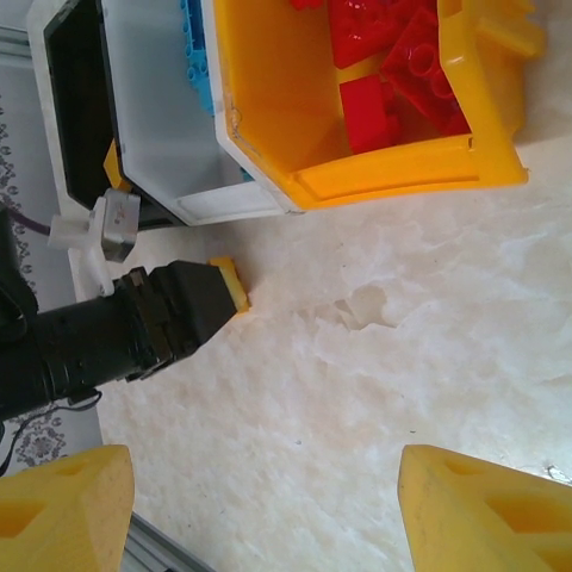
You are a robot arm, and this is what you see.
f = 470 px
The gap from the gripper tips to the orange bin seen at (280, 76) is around 0.208 meters.
